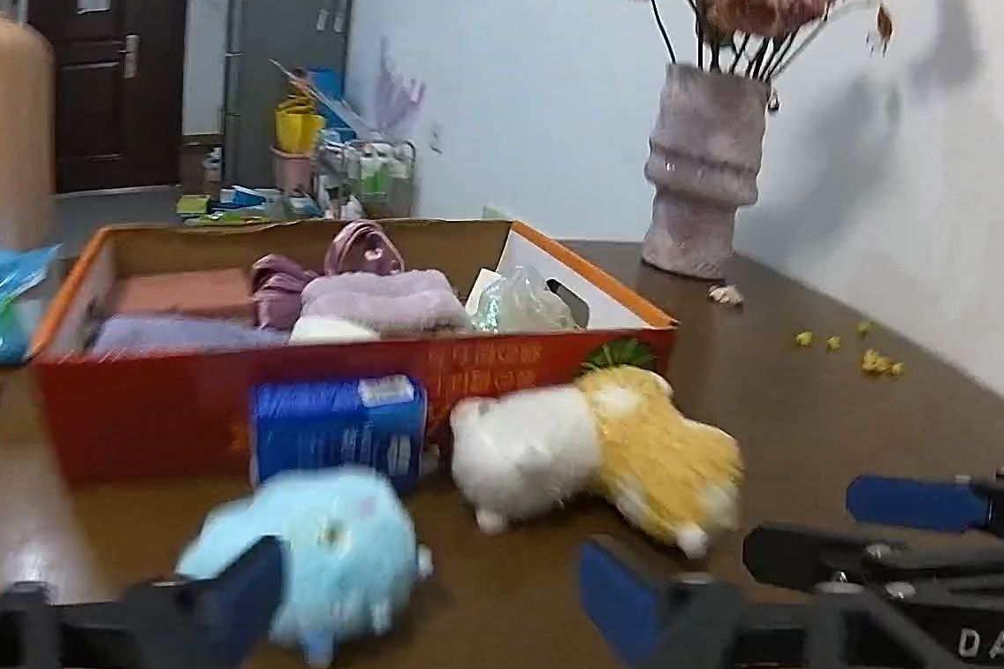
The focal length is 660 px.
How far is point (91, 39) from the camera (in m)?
3.522
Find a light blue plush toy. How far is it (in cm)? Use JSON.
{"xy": [332, 557], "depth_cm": 21.0}
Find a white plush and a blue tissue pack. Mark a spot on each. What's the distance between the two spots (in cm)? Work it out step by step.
White plush: pixel (522, 454), depth ≈ 26.9 cm
Blue tissue pack: pixel (341, 428), depth ≈ 26.8 cm
Gap across the image ≈ 7.5 cm
Depth gap = 26.9 - 26.8 = 0.1 cm
Distance = sqrt(gap across the image^2 + depth gap^2) = sqrt(7.5^2 + 0.1^2) = 7.5 cm
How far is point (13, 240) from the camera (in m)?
0.430
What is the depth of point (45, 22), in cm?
333.4
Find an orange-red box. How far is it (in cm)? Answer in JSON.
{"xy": [350, 370], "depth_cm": 28.4}
